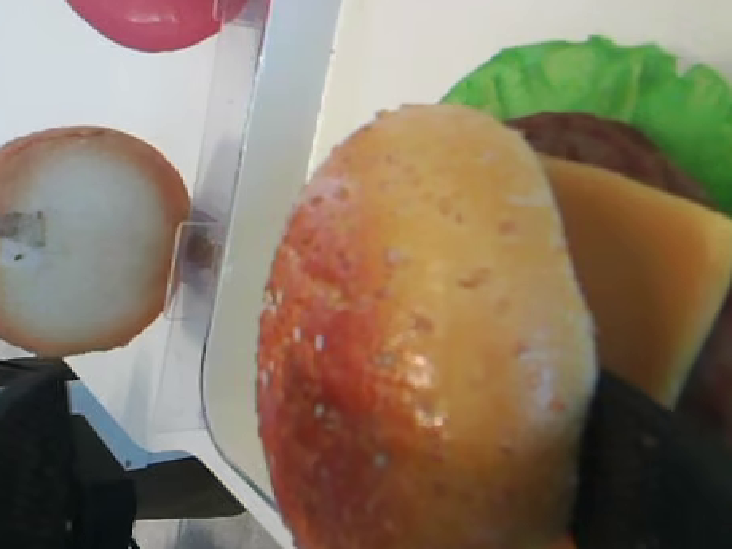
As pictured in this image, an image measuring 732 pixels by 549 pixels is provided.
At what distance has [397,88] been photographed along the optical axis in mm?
251

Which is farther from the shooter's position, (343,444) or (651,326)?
(651,326)

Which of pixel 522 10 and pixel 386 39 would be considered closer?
pixel 522 10

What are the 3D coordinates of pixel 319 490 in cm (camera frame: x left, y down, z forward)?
(0.7, 3.2, 11.7)

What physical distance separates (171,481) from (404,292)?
1.44m

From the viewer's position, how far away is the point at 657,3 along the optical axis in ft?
0.61

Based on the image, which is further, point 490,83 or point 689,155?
point 490,83

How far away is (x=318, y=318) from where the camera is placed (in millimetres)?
116

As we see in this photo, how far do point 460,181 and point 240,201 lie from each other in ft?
0.59

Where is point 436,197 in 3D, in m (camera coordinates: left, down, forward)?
(-0.010, -0.011, 0.109)

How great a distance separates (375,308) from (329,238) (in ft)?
0.05

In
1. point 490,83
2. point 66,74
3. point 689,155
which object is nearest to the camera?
point 689,155

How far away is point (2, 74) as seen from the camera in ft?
1.78

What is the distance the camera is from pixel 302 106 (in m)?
0.28

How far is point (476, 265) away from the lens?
10.5 cm

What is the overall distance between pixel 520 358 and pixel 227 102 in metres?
0.21

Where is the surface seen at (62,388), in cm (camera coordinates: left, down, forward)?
(4.5, 1.7, 11.4)

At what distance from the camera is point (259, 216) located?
285 millimetres

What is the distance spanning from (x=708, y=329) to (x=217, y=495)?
1513mm

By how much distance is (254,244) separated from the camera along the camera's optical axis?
0.29 metres

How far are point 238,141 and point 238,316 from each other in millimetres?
67

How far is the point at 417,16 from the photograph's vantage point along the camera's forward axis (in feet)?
0.80

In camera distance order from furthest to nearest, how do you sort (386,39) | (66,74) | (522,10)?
(66,74)
(386,39)
(522,10)
